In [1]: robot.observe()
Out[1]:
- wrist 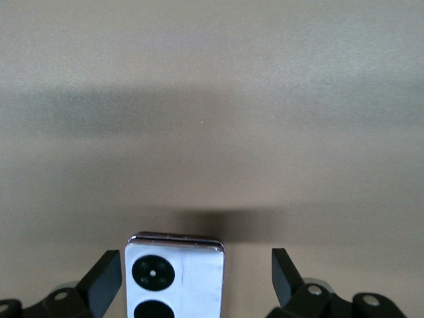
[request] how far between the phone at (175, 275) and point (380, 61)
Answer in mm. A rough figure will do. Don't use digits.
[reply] one hundred ninety-eight millimetres
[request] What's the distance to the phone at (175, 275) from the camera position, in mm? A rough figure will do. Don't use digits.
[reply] one hundred eighty-four millimetres
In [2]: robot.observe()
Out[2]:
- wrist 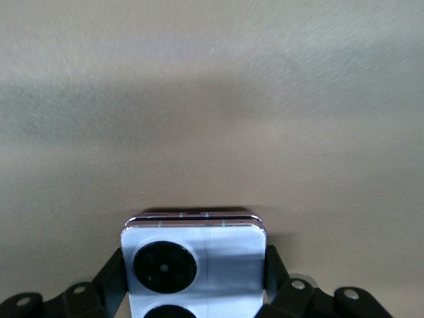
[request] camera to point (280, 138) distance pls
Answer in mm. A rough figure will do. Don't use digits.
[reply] one hundred thirty-three millimetres
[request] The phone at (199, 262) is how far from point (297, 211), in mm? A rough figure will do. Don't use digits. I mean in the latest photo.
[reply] sixty-one millimetres
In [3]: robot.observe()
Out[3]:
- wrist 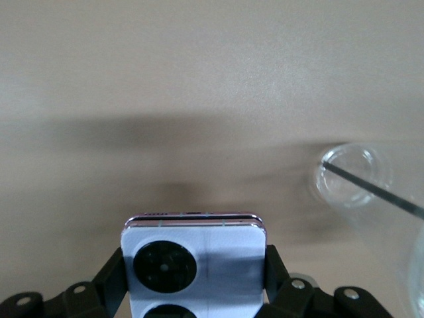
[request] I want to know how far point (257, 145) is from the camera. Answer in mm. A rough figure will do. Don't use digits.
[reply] two hundred twenty-five millimetres
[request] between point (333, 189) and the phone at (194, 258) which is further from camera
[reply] point (333, 189)
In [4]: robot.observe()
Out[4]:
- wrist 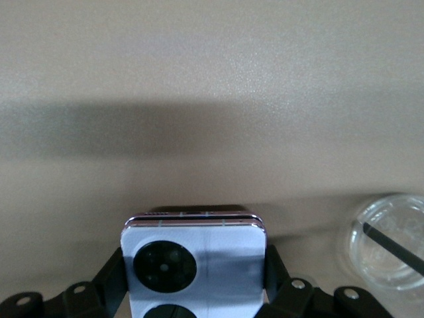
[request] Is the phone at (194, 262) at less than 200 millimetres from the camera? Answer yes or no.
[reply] yes
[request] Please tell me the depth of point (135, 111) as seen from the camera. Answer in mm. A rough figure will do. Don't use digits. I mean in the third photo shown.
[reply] two hundred eighteen millimetres
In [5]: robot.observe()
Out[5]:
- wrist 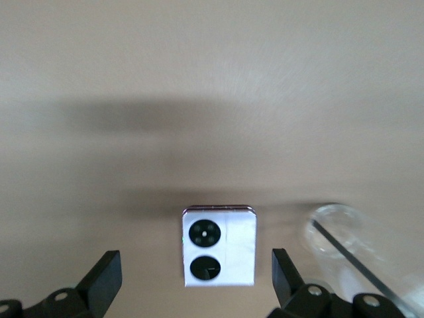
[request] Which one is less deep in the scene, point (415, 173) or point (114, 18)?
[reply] point (114, 18)
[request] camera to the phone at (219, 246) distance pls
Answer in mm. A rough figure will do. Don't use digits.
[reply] two hundred fifty-six millimetres
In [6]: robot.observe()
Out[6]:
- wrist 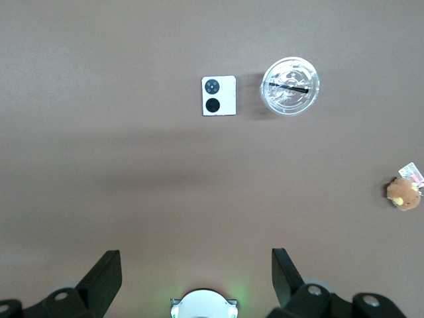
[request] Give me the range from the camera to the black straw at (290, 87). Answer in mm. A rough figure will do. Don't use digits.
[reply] four hundred thirty-one millimetres
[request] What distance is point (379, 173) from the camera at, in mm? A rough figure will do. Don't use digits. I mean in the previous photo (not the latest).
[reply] two hundred fifty-five millimetres
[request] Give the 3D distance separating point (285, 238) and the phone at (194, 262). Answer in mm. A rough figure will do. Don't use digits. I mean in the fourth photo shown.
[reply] fifty-seven millimetres
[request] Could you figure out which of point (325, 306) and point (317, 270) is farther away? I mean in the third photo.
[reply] point (317, 270)
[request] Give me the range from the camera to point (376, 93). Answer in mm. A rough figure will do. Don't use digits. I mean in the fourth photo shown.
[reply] one hundred thirty-five millimetres
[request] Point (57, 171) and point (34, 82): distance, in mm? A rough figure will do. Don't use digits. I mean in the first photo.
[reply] sixty-two millimetres
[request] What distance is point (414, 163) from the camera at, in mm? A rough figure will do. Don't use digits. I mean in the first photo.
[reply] one hundred seventy-four millimetres
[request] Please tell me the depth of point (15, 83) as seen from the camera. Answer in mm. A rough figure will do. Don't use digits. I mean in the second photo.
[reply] one hundred twenty-four millimetres
